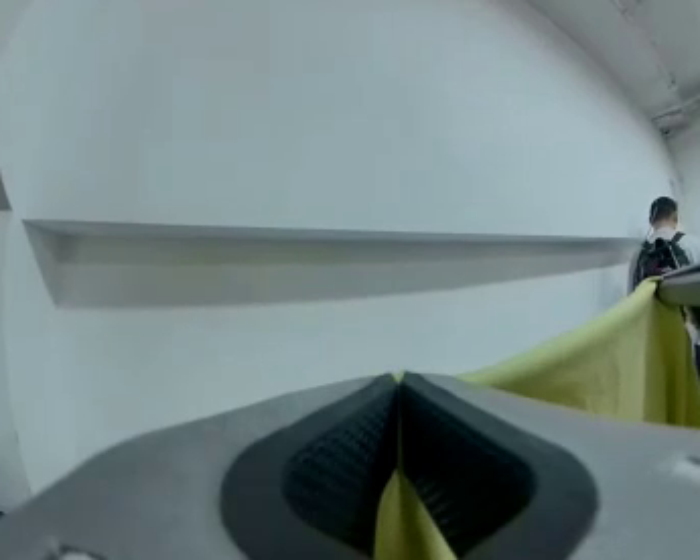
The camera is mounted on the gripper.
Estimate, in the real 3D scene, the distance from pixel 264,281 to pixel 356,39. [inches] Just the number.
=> 27.8
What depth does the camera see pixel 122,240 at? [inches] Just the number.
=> 24.3
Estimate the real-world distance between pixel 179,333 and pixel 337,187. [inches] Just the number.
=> 18.7
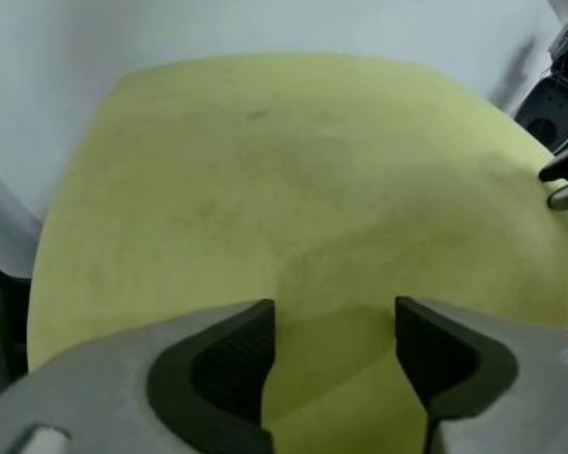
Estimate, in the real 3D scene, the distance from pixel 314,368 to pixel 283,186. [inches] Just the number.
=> 4.6
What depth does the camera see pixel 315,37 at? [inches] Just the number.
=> 15.9
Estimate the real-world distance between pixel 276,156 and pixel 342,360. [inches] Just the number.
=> 6.0
